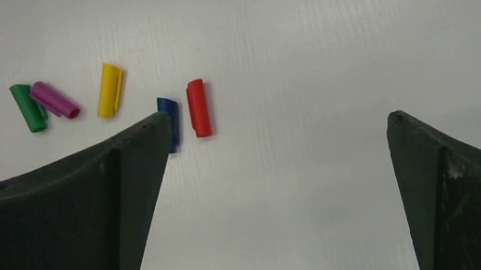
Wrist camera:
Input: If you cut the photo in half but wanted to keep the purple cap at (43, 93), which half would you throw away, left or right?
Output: right
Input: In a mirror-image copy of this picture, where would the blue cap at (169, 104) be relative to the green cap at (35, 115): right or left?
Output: left
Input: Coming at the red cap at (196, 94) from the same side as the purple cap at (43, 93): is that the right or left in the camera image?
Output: left
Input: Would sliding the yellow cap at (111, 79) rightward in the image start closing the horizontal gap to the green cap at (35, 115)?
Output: no
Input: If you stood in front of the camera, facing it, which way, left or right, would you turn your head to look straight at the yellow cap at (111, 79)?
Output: right
